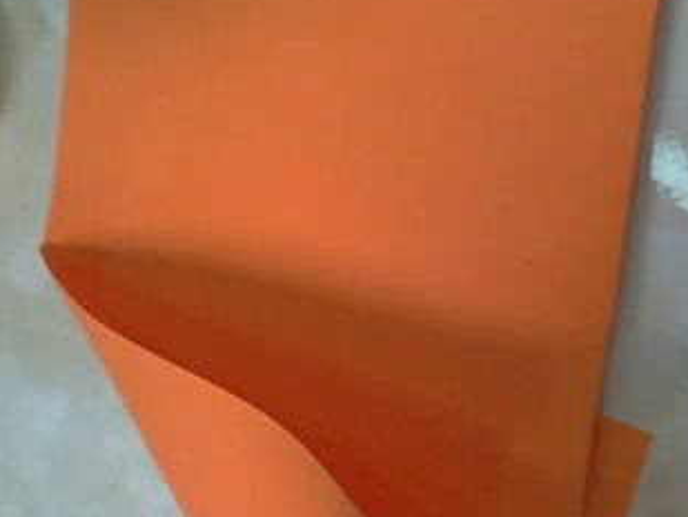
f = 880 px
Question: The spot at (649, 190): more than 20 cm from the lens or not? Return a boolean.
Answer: False

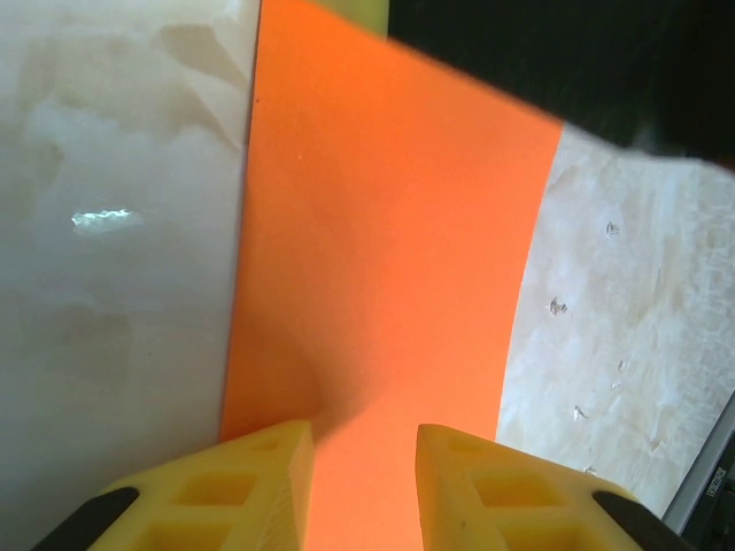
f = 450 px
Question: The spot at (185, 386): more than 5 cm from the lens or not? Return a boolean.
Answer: True

